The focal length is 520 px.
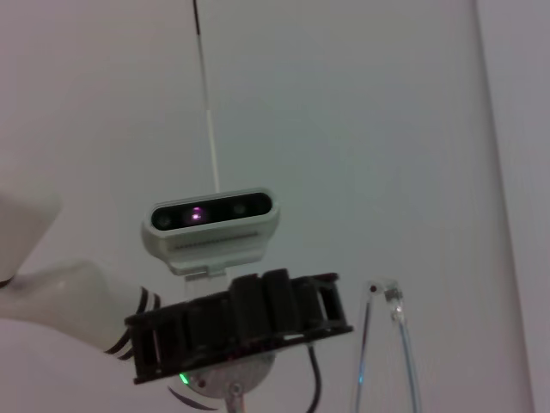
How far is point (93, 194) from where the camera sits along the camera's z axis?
1.918ft

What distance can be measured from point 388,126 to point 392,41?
10.6 cm

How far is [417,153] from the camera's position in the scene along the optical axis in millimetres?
653

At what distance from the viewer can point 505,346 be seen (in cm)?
66.1

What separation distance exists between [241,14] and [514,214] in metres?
0.419

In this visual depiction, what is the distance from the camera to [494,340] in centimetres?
65.9

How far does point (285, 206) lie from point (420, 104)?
21.5cm

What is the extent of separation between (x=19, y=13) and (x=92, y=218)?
240 millimetres

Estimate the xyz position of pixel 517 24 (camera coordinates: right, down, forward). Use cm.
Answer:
(27.9, -21.6, 62.0)

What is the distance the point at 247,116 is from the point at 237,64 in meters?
0.062

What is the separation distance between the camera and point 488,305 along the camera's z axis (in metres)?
0.660

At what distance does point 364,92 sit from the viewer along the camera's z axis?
0.643 meters

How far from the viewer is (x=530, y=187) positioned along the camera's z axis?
2.059 feet

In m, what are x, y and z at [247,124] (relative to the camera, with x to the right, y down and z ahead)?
(-0.039, -0.099, 0.615)

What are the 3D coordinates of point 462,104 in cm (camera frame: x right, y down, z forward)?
(23.1, -13.1, 66.6)

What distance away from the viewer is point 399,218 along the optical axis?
0.645 meters

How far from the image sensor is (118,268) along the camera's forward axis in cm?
58.7

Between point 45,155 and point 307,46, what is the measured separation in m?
0.326
